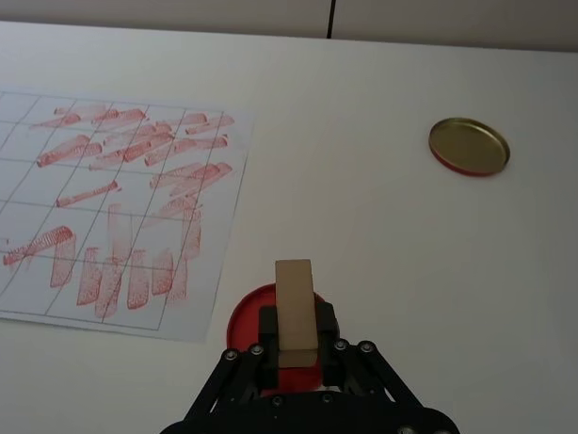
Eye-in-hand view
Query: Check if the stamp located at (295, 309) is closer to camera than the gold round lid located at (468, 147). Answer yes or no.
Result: yes
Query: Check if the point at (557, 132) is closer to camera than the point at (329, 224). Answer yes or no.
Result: no
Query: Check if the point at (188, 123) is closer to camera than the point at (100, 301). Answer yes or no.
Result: no
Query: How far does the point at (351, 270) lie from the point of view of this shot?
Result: 0.243 m
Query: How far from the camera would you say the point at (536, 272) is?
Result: 0.251 m
